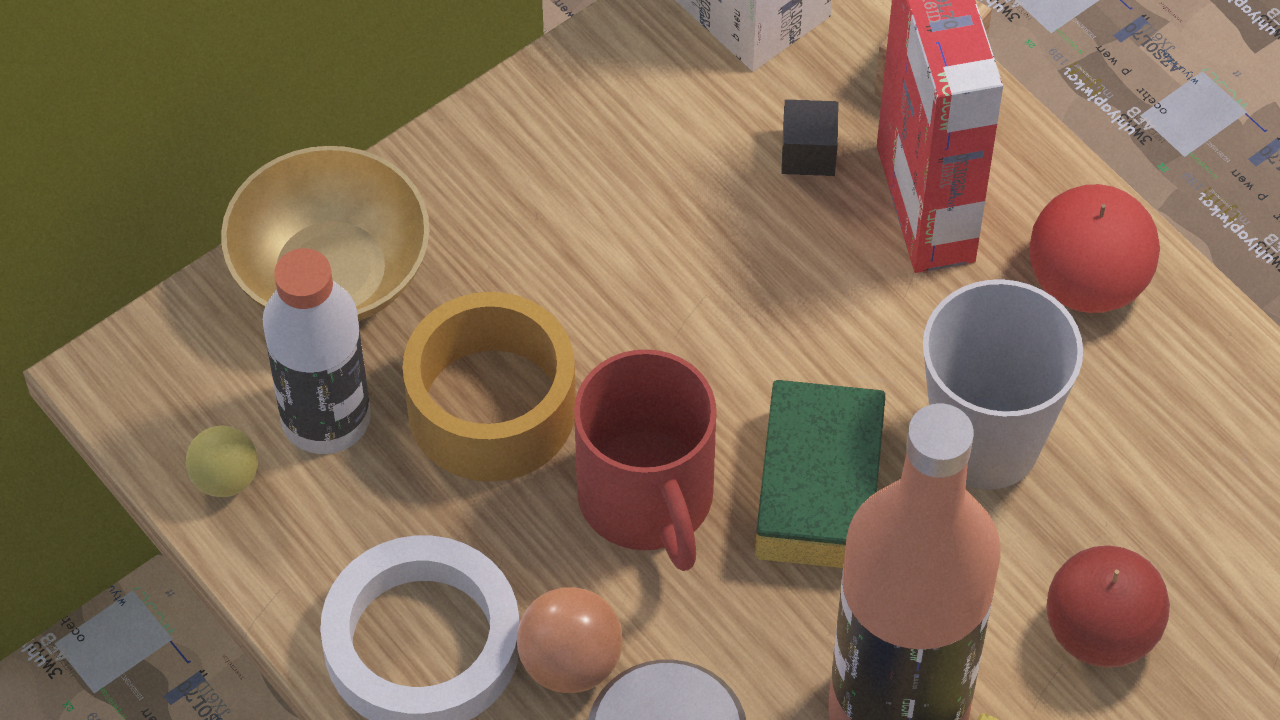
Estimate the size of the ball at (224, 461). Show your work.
Real span ~ 3.9 cm
Endpoints: (186, 461), (257, 461)
Span in the image = 257 - 186 = 71 px
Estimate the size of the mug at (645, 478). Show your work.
Real span ~ 11.3 cm
Endpoints: (645, 349), (645, 549)
Span in the image = 549 - 349 = 200 px
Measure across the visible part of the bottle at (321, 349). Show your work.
Real span ~ 5.0 cm
Endpoints: (269, 358), (360, 343)
Span in the image = sqrt((360 - 269)**2 + (358 - 343)**2) = 92 px
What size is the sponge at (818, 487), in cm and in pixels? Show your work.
Real span ~ 10.2 cm
Endpoints: (811, 564), (829, 385)
Span in the image = sqrt((829 - 811)**2 + (564 - 385)**2) = 180 px
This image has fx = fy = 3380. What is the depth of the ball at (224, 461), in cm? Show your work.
Distance = focal length * real span / span in the image = 3380 * 3.9 / 71 = 185.7 cm
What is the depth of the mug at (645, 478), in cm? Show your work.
Distance = focal length * real span / span in the image = 3380 * 11.3 / 200 = 191.0 cm
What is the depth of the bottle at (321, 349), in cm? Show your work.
Distance = focal length * real span / span in the image = 3380 * 5.0 / 92 = 183.7 cm
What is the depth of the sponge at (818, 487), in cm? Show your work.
Distance = focal length * real span / span in the image = 3380 * 10.2 / 180 = 191.5 cm
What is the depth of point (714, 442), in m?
1.830
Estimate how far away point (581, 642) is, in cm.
178.5
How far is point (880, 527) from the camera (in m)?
1.632
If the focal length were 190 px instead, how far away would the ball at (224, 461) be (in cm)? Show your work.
Distance = focal length * real span / span in the image = 190 * 3.9 / 71 = 10.4 cm
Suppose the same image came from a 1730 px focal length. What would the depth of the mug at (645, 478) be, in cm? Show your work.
Distance = focal length * real span / span in the image = 1730 * 11.3 / 200 = 97.7 cm
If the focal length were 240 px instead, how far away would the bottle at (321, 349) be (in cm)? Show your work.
Distance = focal length * real span / span in the image = 240 * 5.0 / 92 = 13.0 cm
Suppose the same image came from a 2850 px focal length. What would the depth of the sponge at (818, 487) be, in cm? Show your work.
Distance = focal length * real span / span in the image = 2850 * 10.2 / 180 = 161.5 cm
